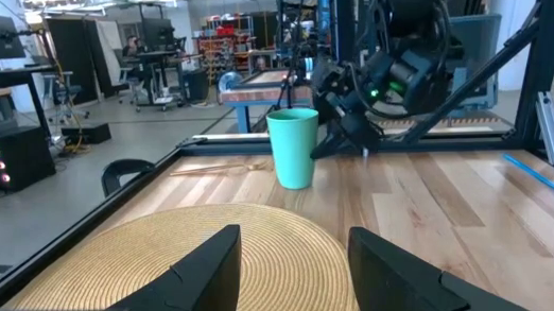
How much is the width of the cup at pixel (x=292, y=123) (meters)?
0.067 m
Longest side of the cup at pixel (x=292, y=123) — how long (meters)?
0.135 m
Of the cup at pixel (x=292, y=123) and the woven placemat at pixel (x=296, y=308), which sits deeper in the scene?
The cup
